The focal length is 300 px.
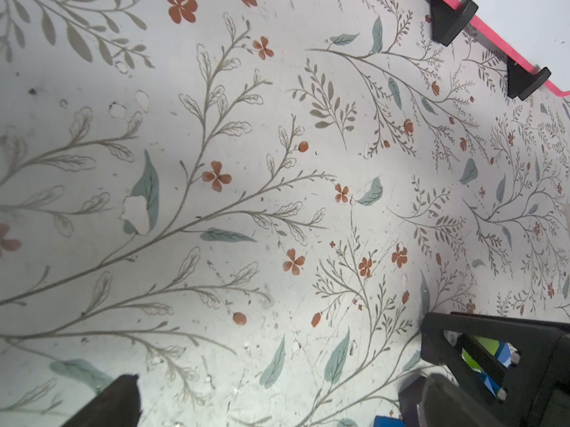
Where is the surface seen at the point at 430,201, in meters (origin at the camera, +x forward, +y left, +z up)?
(0.244, -0.121, 0.009)

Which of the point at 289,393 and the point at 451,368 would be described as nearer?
the point at 289,393

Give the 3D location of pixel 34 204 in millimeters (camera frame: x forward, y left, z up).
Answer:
(118, 97, 3)

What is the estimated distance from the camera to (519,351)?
0.166 meters

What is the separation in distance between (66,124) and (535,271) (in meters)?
0.442

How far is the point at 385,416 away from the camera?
7.91 inches

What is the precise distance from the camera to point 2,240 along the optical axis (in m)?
0.113

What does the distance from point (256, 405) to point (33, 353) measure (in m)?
0.101

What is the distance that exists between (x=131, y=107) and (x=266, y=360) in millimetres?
135

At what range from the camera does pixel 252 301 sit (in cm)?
16.0

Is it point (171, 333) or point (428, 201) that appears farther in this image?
point (428, 201)

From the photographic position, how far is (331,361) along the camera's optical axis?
183 millimetres

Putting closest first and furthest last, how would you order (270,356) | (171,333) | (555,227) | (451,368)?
1. (171,333)
2. (270,356)
3. (451,368)
4. (555,227)

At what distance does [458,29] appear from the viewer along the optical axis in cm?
24.7

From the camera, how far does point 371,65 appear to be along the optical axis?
220mm

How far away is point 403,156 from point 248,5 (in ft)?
0.475

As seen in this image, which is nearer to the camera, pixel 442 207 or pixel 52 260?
pixel 52 260

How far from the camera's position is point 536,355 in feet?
0.510

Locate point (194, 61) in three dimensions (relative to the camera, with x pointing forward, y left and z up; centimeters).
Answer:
(15.4, 4.6, 7.2)

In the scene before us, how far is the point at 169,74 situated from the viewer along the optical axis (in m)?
0.147

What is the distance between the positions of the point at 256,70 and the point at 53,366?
6.30 inches

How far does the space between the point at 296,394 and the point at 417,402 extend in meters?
0.095

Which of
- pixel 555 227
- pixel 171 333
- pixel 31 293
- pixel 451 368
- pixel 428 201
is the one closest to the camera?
pixel 31 293
